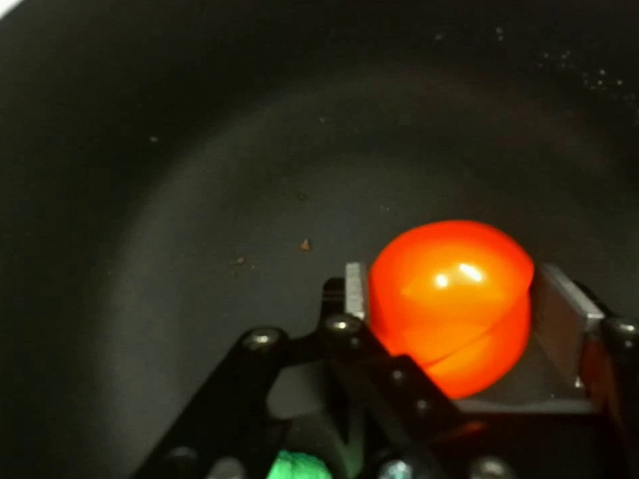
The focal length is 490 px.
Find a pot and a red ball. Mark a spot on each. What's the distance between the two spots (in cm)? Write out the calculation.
Pot: at (215, 196), depth: about 18.9 cm
Red ball: at (450, 304), depth: about 14.9 cm
Offset across the image: about 9.0 cm
Depth offset = 18.9 - 14.9 = 4.0 cm
Total distance = sqrt(offset across the image^2 + depth offset^2) = sqrt(9.0^2 + 4.0^2) = 9.8 cm
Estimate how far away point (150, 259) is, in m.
0.188
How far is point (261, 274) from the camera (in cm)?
20.0
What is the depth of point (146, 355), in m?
0.195
